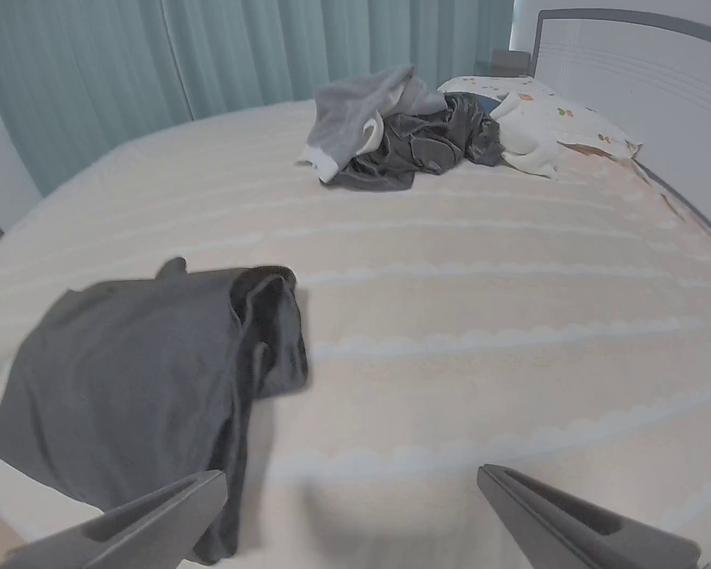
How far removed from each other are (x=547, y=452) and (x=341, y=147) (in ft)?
1.269

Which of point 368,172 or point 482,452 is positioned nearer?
point 482,452

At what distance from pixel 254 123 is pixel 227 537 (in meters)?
0.992

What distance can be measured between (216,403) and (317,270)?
5.59 inches

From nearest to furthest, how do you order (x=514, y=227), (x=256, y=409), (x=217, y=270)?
(x=256, y=409) → (x=217, y=270) → (x=514, y=227)

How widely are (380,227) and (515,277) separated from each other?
142 mm

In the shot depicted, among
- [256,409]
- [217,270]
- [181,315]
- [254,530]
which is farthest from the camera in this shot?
[217,270]

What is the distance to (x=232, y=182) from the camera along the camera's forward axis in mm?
429

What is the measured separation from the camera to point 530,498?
0.185 feet

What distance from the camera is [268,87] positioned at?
1327 mm

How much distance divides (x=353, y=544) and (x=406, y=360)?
0.372 ft

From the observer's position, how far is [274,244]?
0.929 ft

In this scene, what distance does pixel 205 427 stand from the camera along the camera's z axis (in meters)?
0.131

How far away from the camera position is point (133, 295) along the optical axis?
203 millimetres

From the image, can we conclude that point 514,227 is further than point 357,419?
Yes

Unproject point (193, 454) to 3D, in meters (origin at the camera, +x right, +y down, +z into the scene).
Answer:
(-0.089, 0.089, 0.118)

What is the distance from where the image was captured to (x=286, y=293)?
0.204 metres

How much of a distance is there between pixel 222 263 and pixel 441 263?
0.212m

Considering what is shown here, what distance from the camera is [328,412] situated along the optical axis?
0.152m

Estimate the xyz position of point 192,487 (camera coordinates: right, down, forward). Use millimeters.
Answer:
(-51, 60, 63)

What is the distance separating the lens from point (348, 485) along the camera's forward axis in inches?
4.72

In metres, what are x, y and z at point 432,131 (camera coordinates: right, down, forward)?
(0.116, -0.233, 0.397)
